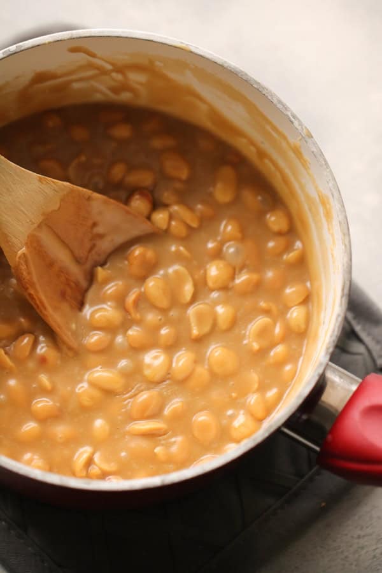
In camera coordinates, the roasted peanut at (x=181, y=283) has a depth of 0.397 m.
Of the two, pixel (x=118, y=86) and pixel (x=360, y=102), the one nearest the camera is pixel (x=118, y=86).
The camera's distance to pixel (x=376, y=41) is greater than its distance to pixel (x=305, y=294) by 0.099 m.
